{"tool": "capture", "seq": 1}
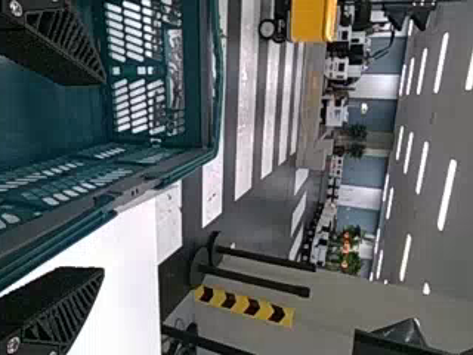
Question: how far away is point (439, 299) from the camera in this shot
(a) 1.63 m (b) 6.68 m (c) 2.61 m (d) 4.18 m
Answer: (c)

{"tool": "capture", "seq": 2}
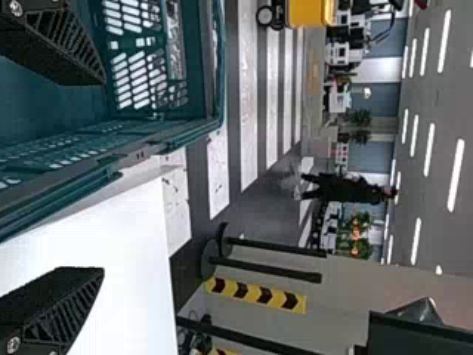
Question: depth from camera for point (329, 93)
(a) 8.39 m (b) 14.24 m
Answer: (a)

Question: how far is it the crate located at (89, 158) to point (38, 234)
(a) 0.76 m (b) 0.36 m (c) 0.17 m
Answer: (c)

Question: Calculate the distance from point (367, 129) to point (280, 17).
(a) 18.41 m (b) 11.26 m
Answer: (b)

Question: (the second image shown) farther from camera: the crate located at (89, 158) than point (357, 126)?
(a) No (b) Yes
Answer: (a)

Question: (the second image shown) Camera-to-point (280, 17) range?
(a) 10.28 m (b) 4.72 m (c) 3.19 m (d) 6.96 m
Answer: (c)

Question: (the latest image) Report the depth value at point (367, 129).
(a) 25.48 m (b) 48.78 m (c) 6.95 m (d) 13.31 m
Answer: (d)

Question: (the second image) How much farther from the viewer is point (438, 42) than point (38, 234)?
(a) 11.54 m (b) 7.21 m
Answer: (b)

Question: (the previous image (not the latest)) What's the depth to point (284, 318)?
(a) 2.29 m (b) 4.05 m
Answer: (a)

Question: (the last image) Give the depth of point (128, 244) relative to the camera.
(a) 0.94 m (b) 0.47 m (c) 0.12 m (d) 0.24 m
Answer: (b)

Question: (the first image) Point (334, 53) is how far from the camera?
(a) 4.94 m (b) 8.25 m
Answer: (b)

